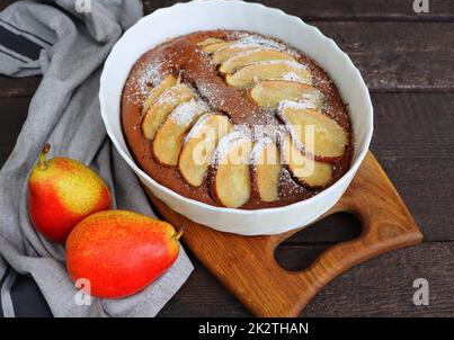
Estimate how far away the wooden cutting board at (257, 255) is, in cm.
73.1
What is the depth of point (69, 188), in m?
0.710
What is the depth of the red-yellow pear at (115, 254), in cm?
68.2
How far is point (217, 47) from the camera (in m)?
0.826
